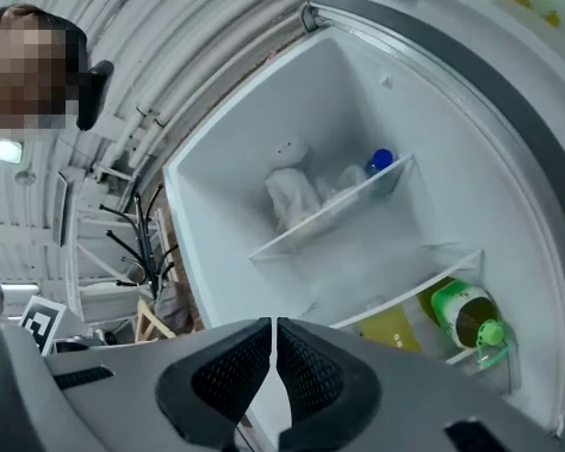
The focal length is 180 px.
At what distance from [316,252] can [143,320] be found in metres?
0.702

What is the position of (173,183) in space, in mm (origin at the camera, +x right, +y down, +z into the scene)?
(-236, -93, 346)

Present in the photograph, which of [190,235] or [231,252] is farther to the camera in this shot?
[231,252]

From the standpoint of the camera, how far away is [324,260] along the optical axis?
60.9 centimetres

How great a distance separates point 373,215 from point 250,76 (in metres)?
0.517

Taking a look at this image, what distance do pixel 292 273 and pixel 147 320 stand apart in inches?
23.27

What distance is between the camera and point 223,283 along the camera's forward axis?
0.308 metres

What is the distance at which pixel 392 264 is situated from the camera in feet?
1.688

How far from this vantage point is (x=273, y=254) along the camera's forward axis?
527mm

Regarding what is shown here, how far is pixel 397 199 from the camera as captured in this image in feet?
1.644

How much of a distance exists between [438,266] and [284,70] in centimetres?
60.3

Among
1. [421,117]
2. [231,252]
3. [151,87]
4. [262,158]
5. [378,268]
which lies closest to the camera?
[421,117]

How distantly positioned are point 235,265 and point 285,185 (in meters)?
0.245

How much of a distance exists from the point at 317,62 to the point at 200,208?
1.240 ft

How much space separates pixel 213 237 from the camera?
0.352m

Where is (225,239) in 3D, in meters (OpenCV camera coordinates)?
(-0.124, 0.029, 0.382)

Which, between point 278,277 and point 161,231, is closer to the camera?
point 278,277

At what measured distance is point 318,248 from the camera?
624mm

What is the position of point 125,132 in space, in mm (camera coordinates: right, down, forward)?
(-1165, -699, 980)

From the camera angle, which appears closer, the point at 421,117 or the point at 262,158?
the point at 421,117

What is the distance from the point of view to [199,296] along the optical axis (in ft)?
0.891

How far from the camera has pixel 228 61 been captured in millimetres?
942

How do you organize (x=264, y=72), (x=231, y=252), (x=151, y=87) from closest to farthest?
(x=264, y=72), (x=231, y=252), (x=151, y=87)
